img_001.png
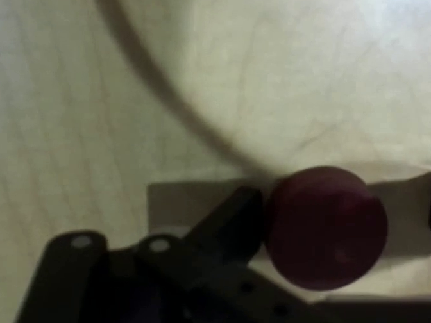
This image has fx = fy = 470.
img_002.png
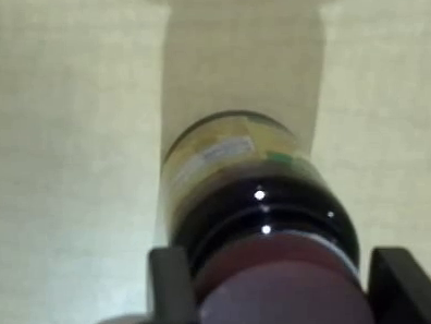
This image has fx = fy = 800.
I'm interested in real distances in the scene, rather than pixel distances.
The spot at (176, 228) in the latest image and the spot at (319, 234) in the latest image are 1.4 in apart.
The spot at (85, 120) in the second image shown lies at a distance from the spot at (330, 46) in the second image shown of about 3.1 in.
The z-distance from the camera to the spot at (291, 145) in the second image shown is 8.7 in.
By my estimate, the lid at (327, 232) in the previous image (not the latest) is 5.6 in from the camera.
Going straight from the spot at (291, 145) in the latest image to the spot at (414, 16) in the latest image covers 2.4 in.
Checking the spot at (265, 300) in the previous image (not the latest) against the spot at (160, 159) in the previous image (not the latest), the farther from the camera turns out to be the spot at (160, 159) in the previous image (not the latest).
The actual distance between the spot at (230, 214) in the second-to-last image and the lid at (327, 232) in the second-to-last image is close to 1.2 in.
